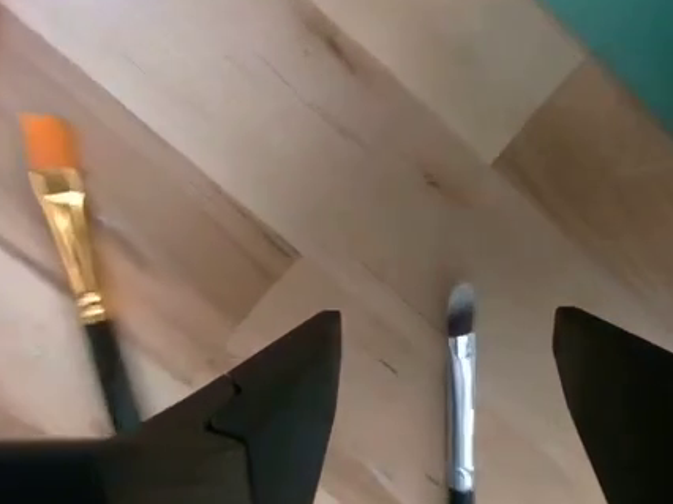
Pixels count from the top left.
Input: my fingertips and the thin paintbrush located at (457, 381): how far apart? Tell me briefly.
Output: It's 2.3cm.
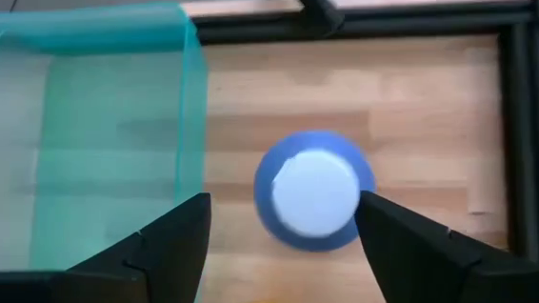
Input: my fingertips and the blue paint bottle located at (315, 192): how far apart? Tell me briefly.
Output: It's 1.5cm.
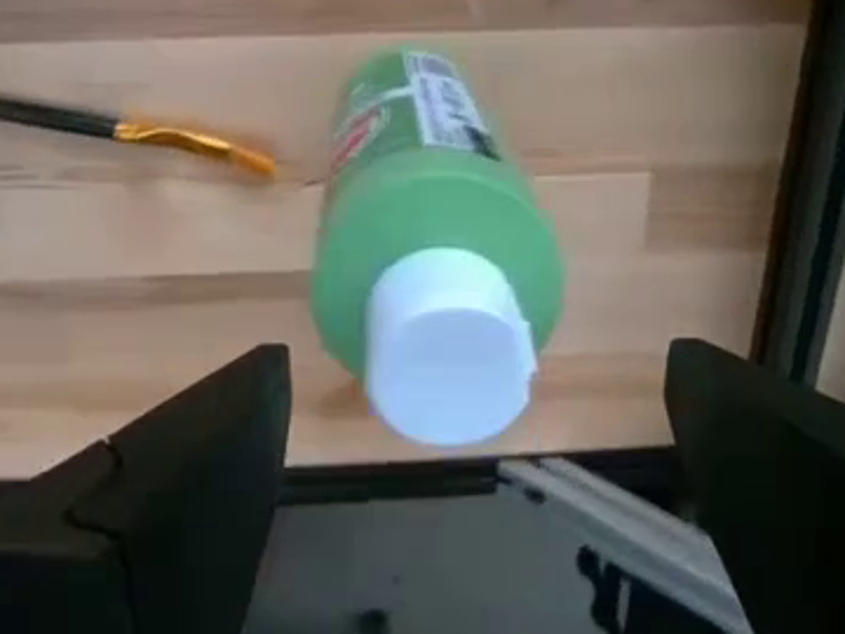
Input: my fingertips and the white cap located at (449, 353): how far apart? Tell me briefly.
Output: It's 1.2cm.
